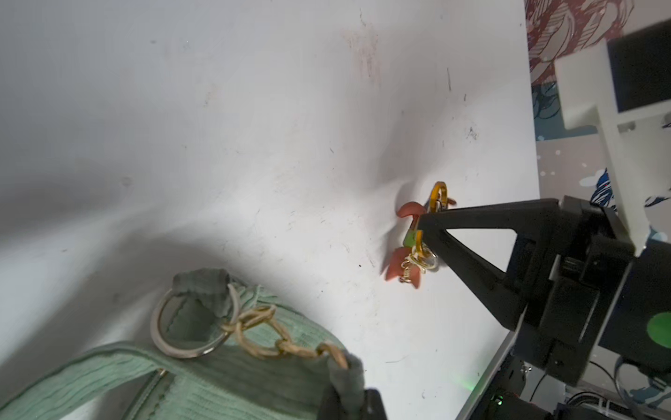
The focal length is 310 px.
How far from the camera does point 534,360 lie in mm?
141

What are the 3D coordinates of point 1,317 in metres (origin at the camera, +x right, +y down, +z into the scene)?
(-0.125, 0.038, 0.125)

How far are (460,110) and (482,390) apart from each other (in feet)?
1.06

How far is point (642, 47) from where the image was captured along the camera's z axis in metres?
0.13

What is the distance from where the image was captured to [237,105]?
0.18m

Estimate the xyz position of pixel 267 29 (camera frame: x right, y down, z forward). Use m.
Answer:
(-0.039, -0.099, 0.192)

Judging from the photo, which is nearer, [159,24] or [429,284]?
[159,24]

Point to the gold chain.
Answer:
(285, 344)

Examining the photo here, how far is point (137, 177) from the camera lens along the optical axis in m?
0.15

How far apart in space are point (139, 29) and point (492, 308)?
0.22 metres

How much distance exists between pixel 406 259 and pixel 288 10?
0.598ft

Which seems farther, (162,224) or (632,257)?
(162,224)

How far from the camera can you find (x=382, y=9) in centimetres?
25.4

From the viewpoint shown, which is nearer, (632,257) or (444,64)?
(632,257)

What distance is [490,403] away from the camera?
38.3cm

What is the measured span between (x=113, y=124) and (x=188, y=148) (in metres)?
0.03

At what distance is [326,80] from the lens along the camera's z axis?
0.22 meters

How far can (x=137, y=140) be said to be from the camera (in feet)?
0.50
